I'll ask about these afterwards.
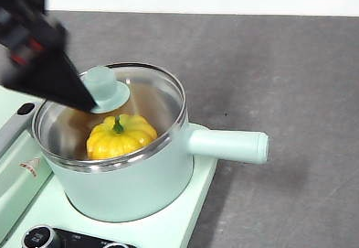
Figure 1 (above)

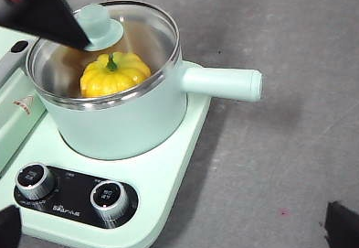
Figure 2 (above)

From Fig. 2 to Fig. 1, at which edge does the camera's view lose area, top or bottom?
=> bottom
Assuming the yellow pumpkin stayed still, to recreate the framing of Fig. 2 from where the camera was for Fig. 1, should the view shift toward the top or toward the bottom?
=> toward the bottom
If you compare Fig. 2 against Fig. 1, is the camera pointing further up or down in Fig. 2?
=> down
